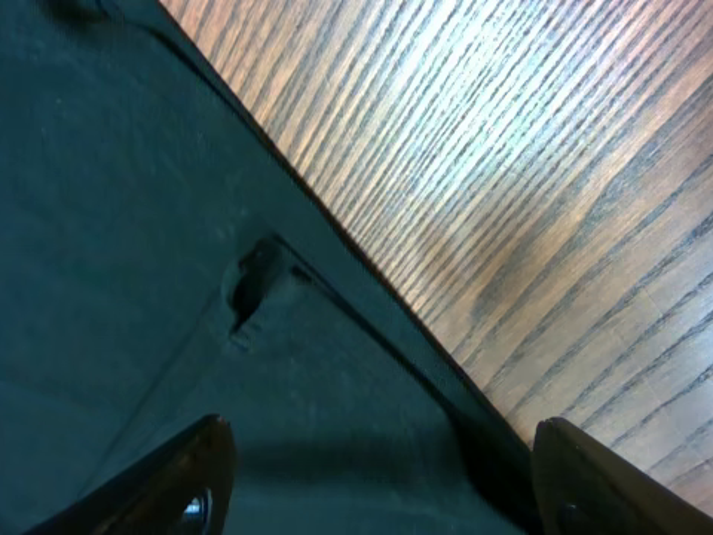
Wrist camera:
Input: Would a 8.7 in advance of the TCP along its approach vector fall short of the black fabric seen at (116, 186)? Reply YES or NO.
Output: NO
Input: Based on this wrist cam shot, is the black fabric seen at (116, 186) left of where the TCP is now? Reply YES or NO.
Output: YES
